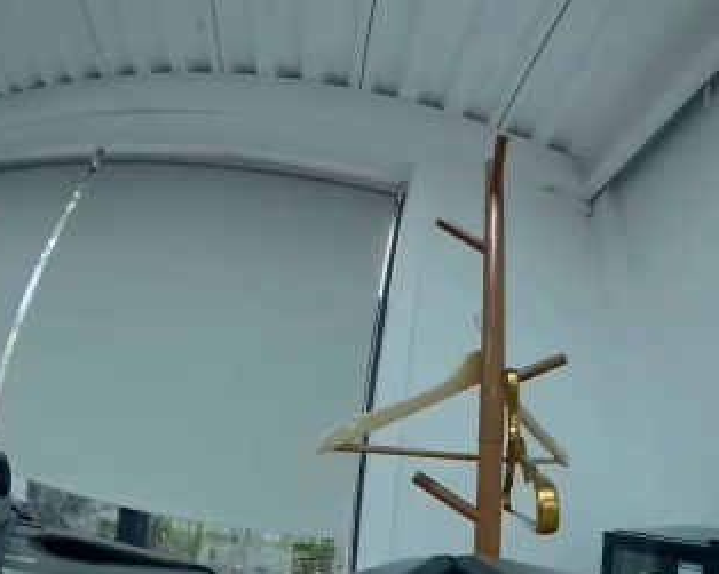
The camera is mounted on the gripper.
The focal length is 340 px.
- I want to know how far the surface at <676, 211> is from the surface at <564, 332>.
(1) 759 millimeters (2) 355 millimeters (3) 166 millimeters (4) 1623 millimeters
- (1)
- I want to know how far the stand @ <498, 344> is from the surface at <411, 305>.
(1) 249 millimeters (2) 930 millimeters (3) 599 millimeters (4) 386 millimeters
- (2)
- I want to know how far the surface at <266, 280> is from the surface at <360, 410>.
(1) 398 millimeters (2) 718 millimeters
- (2)
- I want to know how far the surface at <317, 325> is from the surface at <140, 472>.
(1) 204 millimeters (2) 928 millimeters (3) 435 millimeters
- (2)
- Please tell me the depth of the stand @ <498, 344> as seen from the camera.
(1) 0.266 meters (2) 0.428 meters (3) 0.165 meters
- (2)
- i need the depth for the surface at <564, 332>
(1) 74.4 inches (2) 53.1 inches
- (2)
